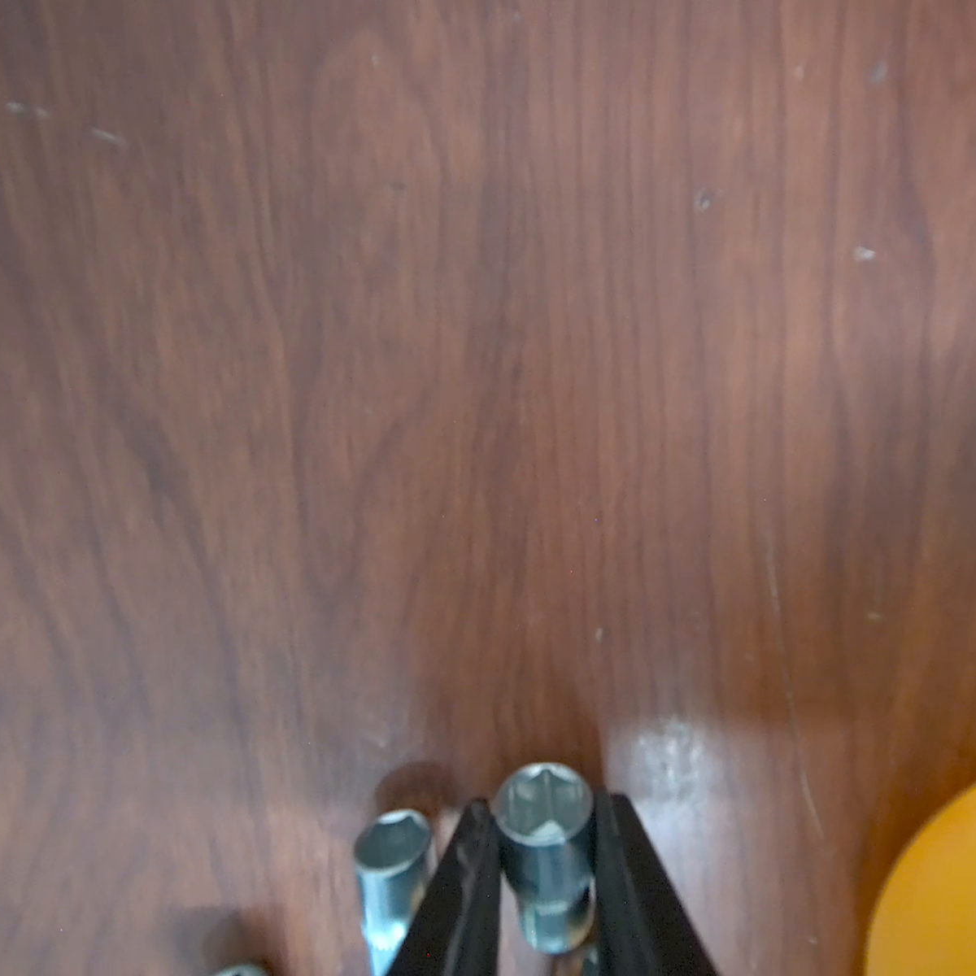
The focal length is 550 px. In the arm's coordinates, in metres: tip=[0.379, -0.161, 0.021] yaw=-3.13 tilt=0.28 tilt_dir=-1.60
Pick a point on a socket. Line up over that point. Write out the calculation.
Socket: at (549, 843)
Going straight down, the gripper lands at: (555, 803)
Error right in the picture ≈ -0.001 m
Error up in the picture ≈ 0.001 m
Picture right, in the arm's axes = (cos(yaw), sin(yaw)) = (cos(-3.13), sin(-3.13)) = (-1.000, -0.012)
Picture up, in the arm's axes = (-sin(yaw), cos(yaw)) = (0.012, -1.000)
Move = error right · picture right + error up · picture up = -0.001 · (-1.000, -0.012) + 0.001 · (0.012, -1.000) = (0.001, -0.001) m
New position = tip + move = (0.379, -0.161) + (0.001, -0.001) = (0.380, -0.162) m
Length of the move = √(0.001² + (-0.001)²) = 0.001 m
Lined up to begin with (within 0.02 m)? 0.001 < 0.02, so yes
